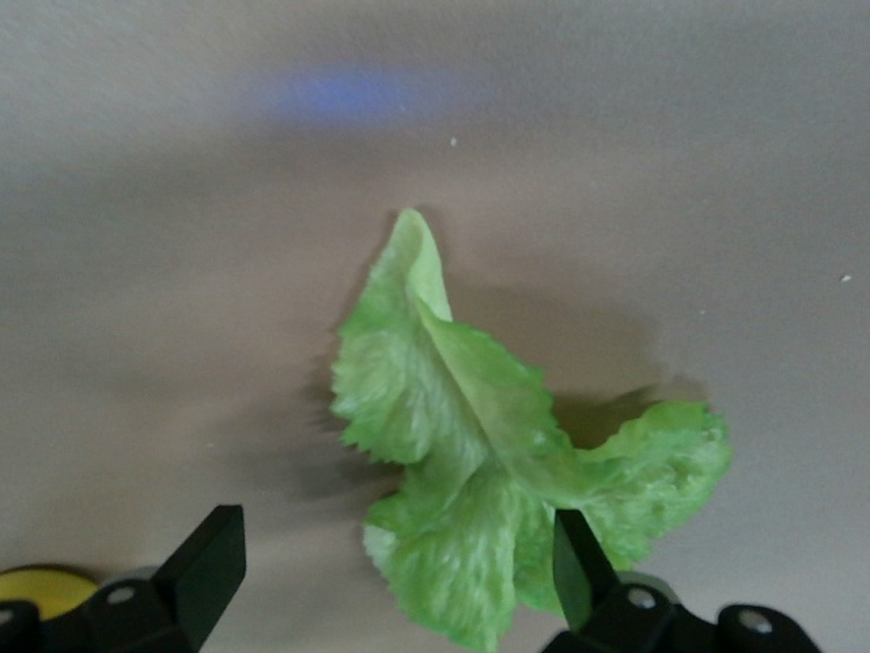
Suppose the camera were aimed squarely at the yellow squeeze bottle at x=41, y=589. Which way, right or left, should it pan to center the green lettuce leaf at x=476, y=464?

right

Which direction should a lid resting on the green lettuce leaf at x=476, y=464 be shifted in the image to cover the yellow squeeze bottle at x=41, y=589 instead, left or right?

left

